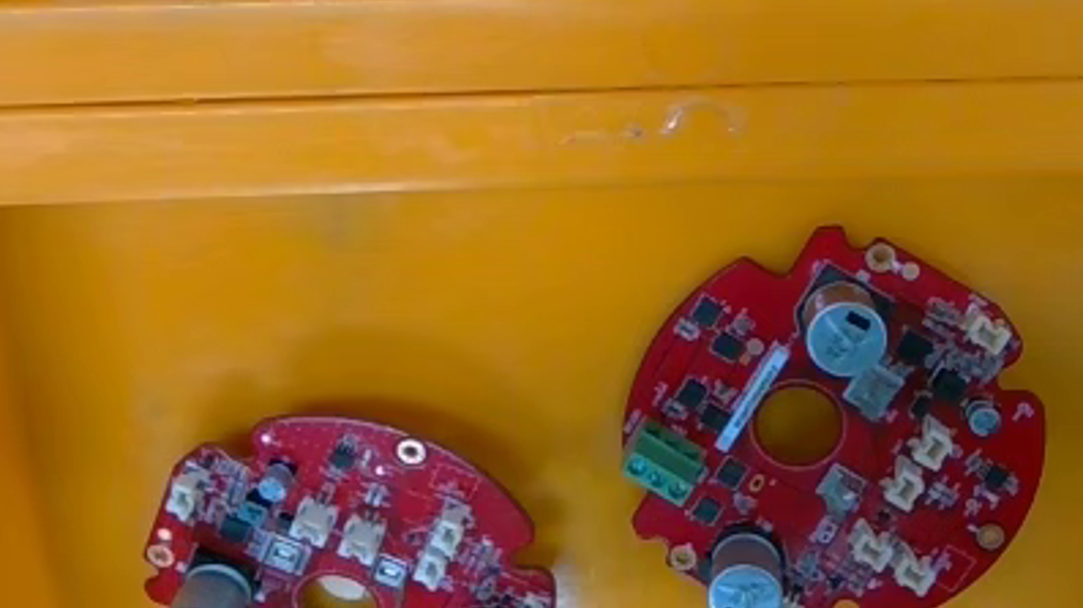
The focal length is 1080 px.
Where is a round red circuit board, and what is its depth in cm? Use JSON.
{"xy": [410, 535], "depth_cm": 23.8}
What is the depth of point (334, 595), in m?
0.253
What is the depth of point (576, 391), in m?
0.243
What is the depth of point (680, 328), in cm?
23.7
